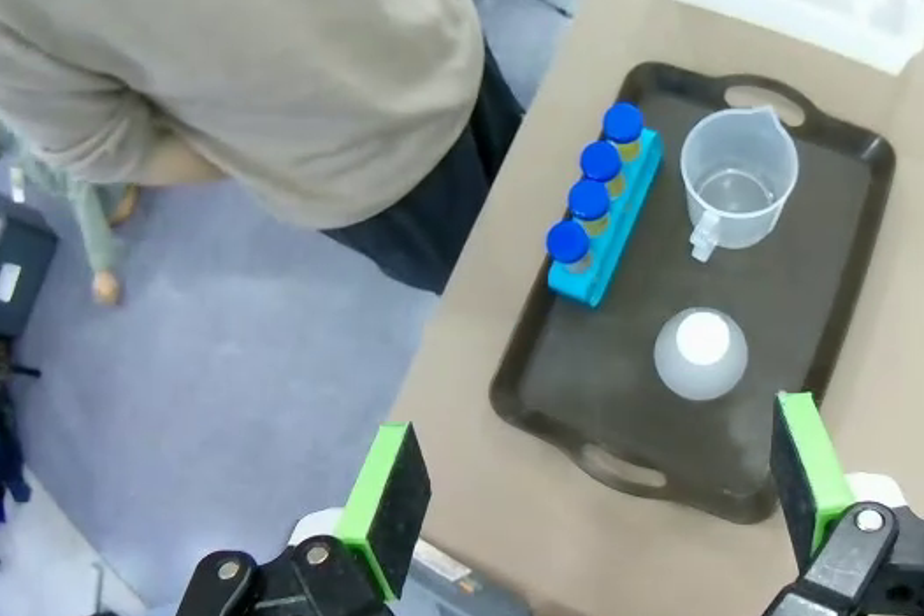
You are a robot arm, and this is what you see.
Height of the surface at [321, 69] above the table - 17.3 centimeters.
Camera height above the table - 60.3 centimeters.
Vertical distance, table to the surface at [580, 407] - 0.0 centimeters.
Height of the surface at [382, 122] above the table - 7.4 centimeters.
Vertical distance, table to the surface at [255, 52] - 24.1 centimeters.
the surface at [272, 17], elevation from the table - 25.0 centimeters.
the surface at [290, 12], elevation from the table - 23.7 centimeters.
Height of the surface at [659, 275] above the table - 0.0 centimeters.
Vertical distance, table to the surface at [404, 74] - 7.6 centimeters.
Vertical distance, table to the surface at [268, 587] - 51.9 centimeters.
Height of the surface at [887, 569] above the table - 50.2 centimeters.
